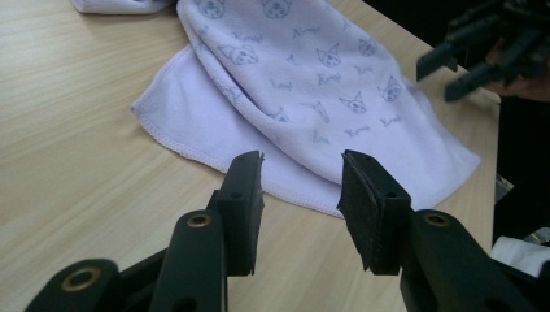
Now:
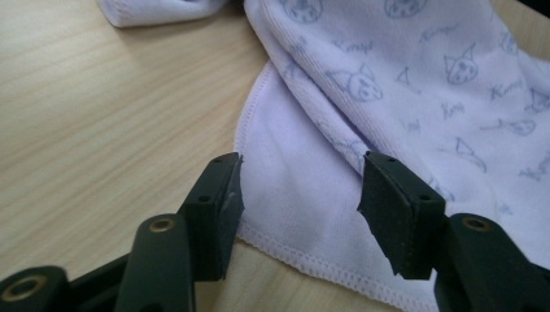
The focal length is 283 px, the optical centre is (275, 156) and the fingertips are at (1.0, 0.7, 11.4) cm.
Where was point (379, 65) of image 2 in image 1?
[268, 51]
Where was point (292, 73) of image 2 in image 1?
[200, 47]
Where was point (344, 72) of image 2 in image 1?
[229, 46]
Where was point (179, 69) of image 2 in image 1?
[124, 43]
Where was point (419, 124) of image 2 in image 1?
[291, 86]
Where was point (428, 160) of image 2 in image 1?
[288, 107]
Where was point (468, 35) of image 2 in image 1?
[331, 37]
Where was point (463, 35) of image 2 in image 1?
[327, 36]
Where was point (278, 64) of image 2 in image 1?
[193, 43]
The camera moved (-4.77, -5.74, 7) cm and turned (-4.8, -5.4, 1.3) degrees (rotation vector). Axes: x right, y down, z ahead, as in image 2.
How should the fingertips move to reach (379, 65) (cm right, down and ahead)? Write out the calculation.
Same point in image 1: (268, 51)
Lens distortion: small
With the camera's turn undone = (268, 51) rotated by (4.8, 5.4, -1.3) degrees = (292, 23)
Disparity in x = 292 - 379 = -87 px
Pixels from centre = 292 - 275 = 17 px
Depth = (focal length * move right - pixels from centre * move ahead) / disparity = (283 * (-4.77) - 17 * 7) / (-87) = (-1349.91 - 119) / (-87) = -1468.91 / (-87) = 16.9 cm
Right of the camera = (x - centre x) * depth / focal length = (379 - 275) * 16.9 / 283 = 6.2 cm
Down from the camera = (y - centre y) * depth / focal length = (65 - 156) * 16.9 / 283 = -5.4 cm
Offset = (right, down, depth) - fingertips = (6.2, -5.4, 16.9) - (1.0, 0.7, 11.4) = (5.2, -6.1, 5.5) cm
If I closed now, would that point be between the fingertips? no
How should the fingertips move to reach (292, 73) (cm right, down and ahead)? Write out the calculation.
Same point in image 1: (200, 47)
Lens distortion: small
With the camera's turn undone = (200, 47) rotated by (4.8, 5.4, -1.3) degrees = (223, 23)
Disparity in x = 223 - 292 = -69 px
Pixels from centre = 223 - 275 = -52 px
Depth = (focal length * move right - pixels from centre * move ahead) / disparity = (283 * (-4.77) - (-52) * 7) / (-69) = (-1349.91 - (-364)) / (-69) = -985.91 / (-69) = 14.3 cm
Right of the camera = (x - centre x) * depth / focal length = (292 - 275) * 14.3 / 283 = 0.9 cm
Down from the camera = (y - centre y) * depth / focal length = (73 - 156) * 14.3 / 283 = -4.2 cm
Offset = (right, down, depth) - fingertips = (0.9, -4.2, 14.3) - (1.0, 0.7, 11.4) = (-0.1, -4.9, 2.9) cm
If I closed now, would that point be between the fingertips? no
